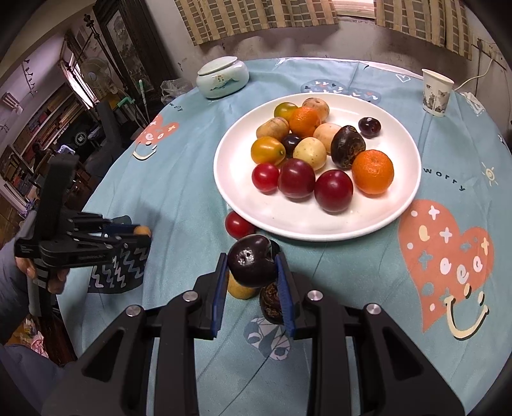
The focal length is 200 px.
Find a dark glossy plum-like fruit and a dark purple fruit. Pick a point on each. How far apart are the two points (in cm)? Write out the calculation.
Dark glossy plum-like fruit: pixel (251, 256), depth ≈ 10.7 cm
Dark purple fruit: pixel (370, 127), depth ≈ 21.1 cm
Offset across the image ≈ 20.6 cm
Depth offset = 21.1 - 10.7 = 10.4 cm
Distance = √(offset across the image² + depth offset²) = √(20.6² + 10.4²) = 23.1 cm
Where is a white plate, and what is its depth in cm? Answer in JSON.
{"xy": [303, 220], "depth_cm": 18.9}
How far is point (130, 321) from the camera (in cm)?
5.4
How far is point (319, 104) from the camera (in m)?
0.241
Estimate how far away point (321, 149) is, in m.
0.194
